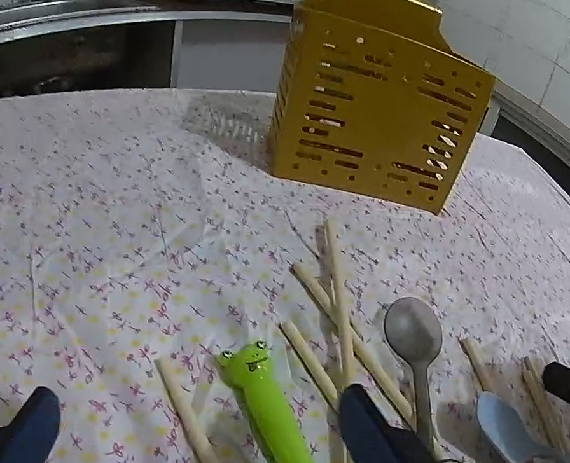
far object the green frog-handled fork located at (277, 423) vs the crossed chopsticks located at (338, 289):
the crossed chopsticks
the pale blue spoon located at (503, 439) camera distance:
15.2 cm
camera-to-metal spoon located at (414, 334) distance:
20.2 cm
line length the floral tablecloth located at (7, 264) to the metal spoon located at (414, 334):
22.3 cm
closer: the spot at (74, 152) or the floral tablecloth located at (7, 264):
the floral tablecloth located at (7, 264)
distance from camera to the spot at (485, 56):
162.9 cm
camera distance difference the spot at (469, 133) vs the spot at (337, 389):
11.4 cm
the spot at (403, 200) distance from viewpoint:
32.0 cm
